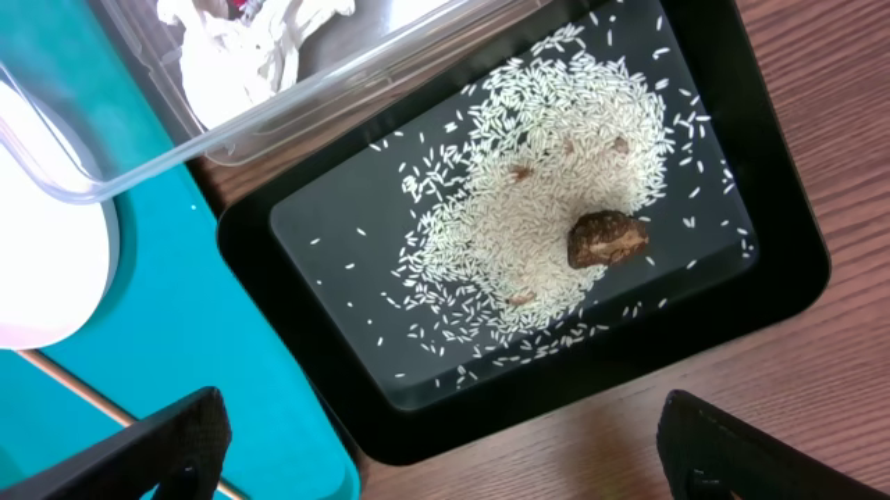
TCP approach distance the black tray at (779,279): 14 cm
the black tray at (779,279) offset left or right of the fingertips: 18 cm right
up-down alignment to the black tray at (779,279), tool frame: 4 cm down
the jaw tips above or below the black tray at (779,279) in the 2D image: below
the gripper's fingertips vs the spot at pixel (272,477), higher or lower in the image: higher
